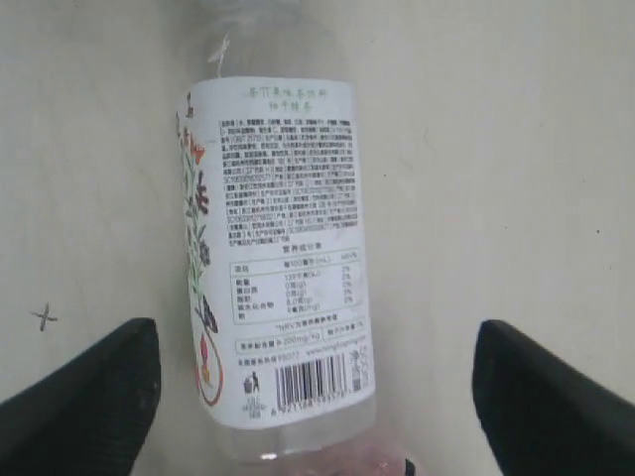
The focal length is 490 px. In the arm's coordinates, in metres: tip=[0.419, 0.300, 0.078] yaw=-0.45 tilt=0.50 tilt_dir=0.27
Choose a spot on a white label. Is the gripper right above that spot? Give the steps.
White label: pixel (283, 259)
Spot straight below the gripper: (269, 316)
Gap right in the image ~ 0.004 m
Gap up in the image ~ 0.017 m
Image right, in the arm's axes = (cos(yaw), sin(yaw)) = (cos(-0.45), sin(-0.45)) = (0.900, -0.435)
Image up, in the arm's axes = (-sin(yaw), cos(yaw)) = (0.435, 0.900)
Move = gap right * image right + gap up * image up = 0.004 * (0.900, -0.435) + 0.017 * (0.435, 0.900) = (0.011, 0.014) m
Target = tip + move = (0.419, 0.300) + (0.011, 0.014) = (0.430, 0.314) m
Length of the move = sqrt(0.011**2 + 0.014**2) = 0.018 m
Lined up (within 0.02 m)? 0.018 < 0.02, so yes
